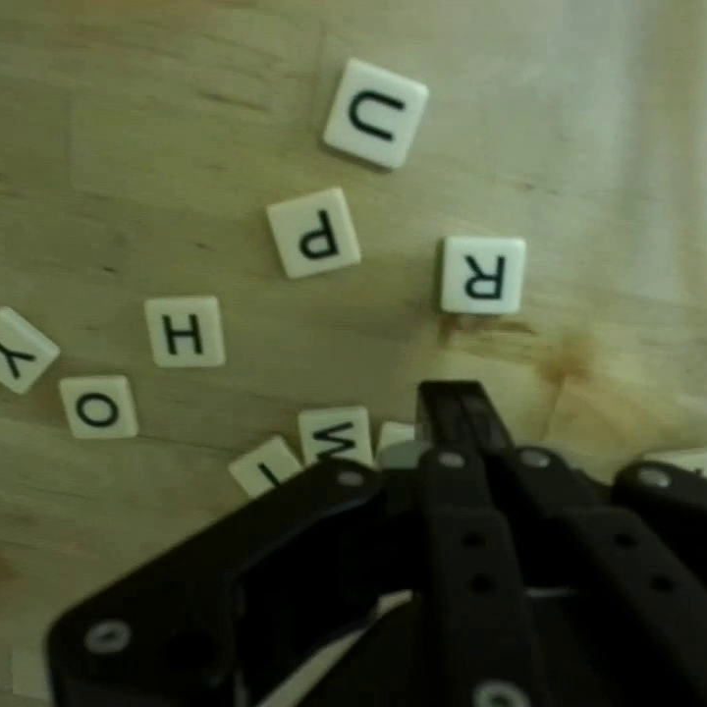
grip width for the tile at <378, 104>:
1.9 centimeters
